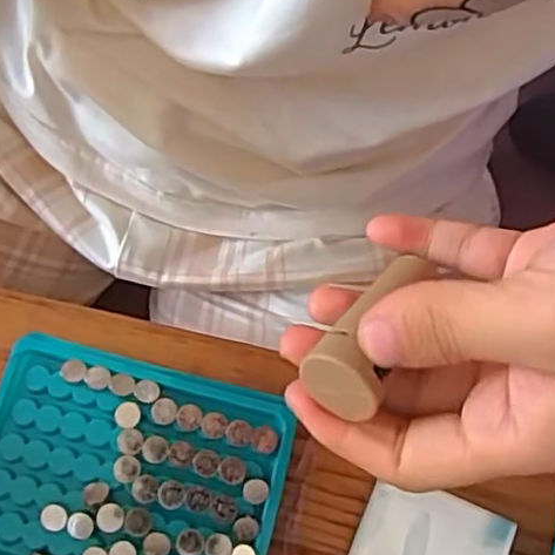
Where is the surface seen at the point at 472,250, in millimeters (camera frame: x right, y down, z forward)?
(56, -8, 218)

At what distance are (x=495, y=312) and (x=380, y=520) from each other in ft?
0.65

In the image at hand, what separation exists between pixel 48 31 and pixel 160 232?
116mm

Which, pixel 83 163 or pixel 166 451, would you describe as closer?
pixel 166 451

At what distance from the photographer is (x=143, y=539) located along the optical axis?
1.033 ft

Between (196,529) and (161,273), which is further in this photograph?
(161,273)

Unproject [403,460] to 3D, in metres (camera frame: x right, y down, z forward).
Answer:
(0.031, 0.045, 0.191)

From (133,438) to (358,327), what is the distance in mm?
172

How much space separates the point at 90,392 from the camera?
0.34 metres

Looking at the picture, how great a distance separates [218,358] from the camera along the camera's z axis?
364 millimetres

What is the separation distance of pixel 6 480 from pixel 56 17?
214mm

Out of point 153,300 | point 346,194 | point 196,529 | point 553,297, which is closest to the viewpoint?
point 553,297

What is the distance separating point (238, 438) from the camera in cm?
33.1

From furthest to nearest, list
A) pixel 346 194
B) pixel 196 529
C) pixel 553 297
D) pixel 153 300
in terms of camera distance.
pixel 153 300
pixel 346 194
pixel 196 529
pixel 553 297

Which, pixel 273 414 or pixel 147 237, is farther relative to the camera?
pixel 147 237

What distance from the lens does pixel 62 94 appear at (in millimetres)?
383

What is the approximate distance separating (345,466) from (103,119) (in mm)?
209

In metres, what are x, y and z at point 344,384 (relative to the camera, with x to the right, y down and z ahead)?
(0.016, 0.026, 0.189)

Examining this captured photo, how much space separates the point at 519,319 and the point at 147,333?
0.23 metres

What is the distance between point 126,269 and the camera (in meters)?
0.40

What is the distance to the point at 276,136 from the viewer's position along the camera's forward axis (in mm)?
348

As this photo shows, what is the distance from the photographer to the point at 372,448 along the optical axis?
0.634 ft

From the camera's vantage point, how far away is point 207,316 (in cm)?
41.9
